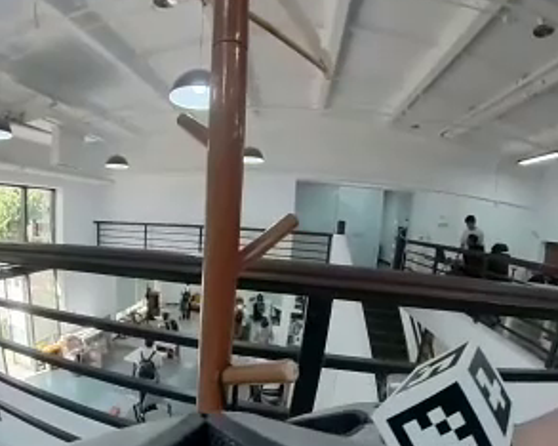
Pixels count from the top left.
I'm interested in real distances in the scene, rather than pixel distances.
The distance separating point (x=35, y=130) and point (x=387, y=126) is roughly 6.51m.
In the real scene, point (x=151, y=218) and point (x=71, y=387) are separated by 4.05m, point to point.
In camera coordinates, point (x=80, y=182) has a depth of 5.59m.
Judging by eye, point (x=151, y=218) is 6.21m from the camera.
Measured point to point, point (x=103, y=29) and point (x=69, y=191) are 3.86m apart.
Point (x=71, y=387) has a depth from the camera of 3.54m.
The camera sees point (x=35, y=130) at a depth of 3.42m.
